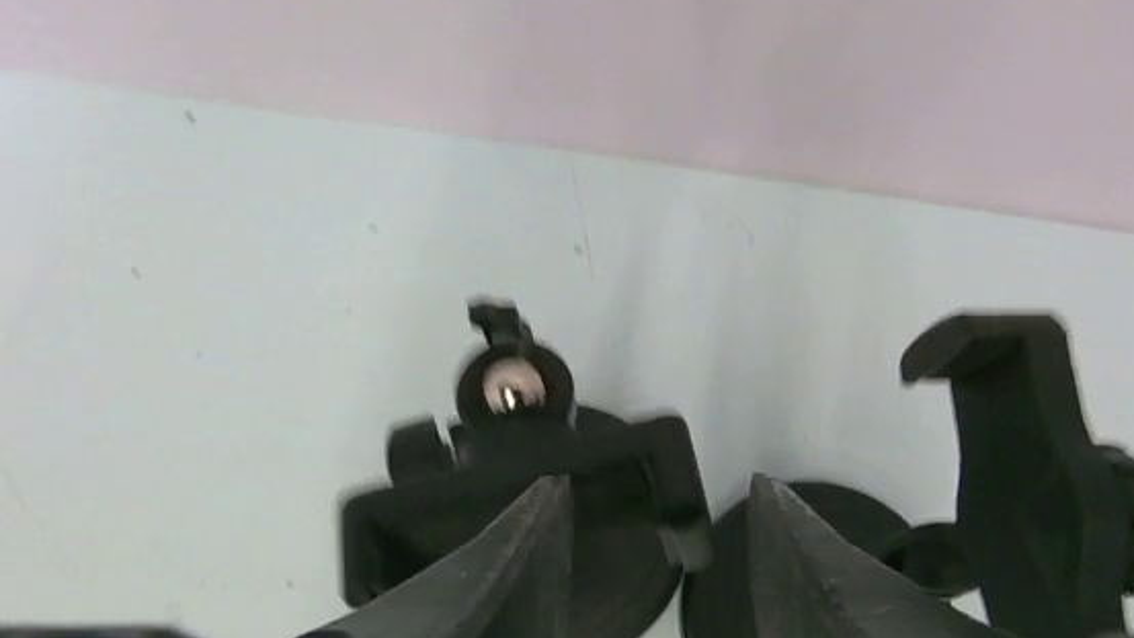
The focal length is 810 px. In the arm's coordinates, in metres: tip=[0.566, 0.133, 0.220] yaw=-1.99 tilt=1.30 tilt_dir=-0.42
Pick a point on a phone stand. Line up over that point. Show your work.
Phone stand: at (523, 460)
Spot straight below the gripper: (652, 631)
Offset right in the picture ≈ -0.028 m
Offset up in the picture ≈ 0.012 m
Picture right, in the arm's axes = (cos(yaw), sin(yaw)) = (cos(-1.99), sin(-1.99)) = (-0.407, -0.913)
Picture up, in the arm's axes = (-sin(yaw), cos(yaw)) = (0.913, -0.407)
Move = offset right × picture right + offset up × picture up = -0.028 × (-0.407, -0.913) + 0.012 × (0.913, -0.407) = (0.022, 0.021) m
Goal = tip + move = (0.566, 0.133) + (0.022, 0.021) = (0.588, 0.154) m
Distance to move = √(0.022² + 0.021²) = 0.030 m
Lined up before moving (within 0.02 m)? 0.030 ≥ 0.02, so no
